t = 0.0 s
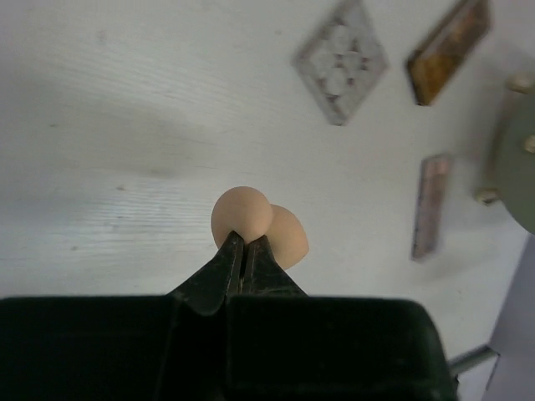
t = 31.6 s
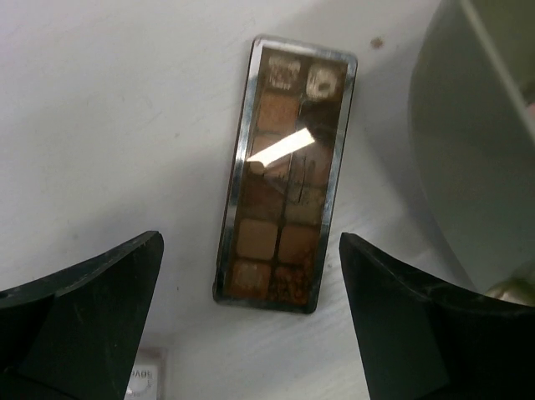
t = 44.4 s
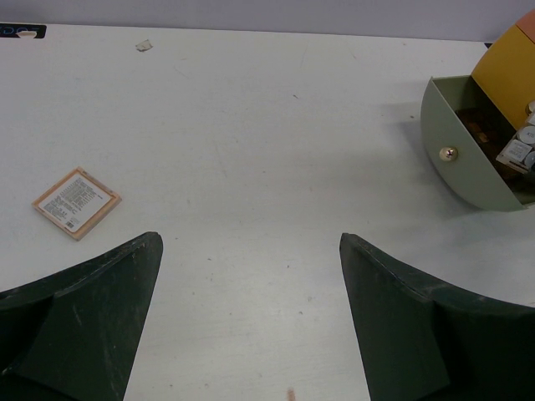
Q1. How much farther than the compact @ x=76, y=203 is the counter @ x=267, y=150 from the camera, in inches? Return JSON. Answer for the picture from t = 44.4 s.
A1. {"answer_in": 3.7}

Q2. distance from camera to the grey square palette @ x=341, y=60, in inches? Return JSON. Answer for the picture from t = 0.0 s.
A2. {"answer_in": 10.6}

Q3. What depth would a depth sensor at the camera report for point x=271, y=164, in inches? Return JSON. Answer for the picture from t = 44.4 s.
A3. {"answer_in": 18.4}

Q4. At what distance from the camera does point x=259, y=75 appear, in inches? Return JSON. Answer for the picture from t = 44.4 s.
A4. {"answer_in": 21.7}

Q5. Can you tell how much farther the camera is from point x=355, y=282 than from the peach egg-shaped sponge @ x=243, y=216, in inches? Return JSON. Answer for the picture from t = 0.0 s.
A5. {"answer_in": 9.5}

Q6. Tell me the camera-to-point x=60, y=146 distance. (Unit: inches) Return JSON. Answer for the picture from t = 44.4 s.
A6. {"answer_in": 16.9}

